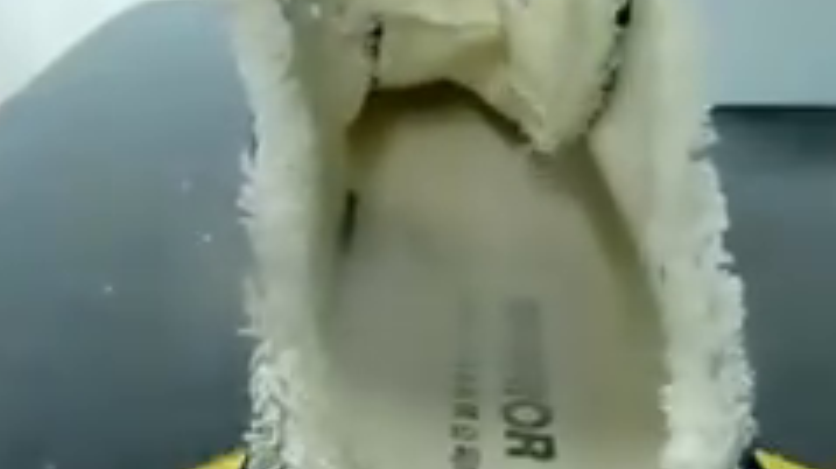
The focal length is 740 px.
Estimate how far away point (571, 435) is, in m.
0.12
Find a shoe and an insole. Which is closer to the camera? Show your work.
Shoe: pixel (498, 428), depth ≈ 12.1 cm
Insole: pixel (491, 330), depth ≈ 14.1 cm
Depths: 12.1 < 14.1
Answer: shoe
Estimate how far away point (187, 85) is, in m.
0.37
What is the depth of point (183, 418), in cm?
15.0
